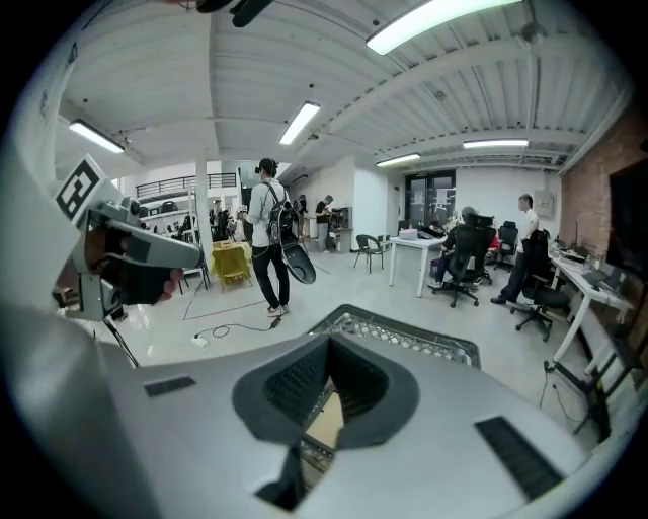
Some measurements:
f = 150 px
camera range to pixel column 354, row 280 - 253.5 centimeters
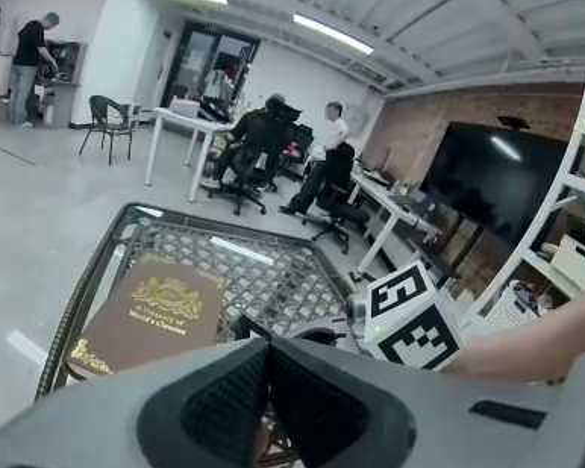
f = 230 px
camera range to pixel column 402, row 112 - 367.6 centimeters
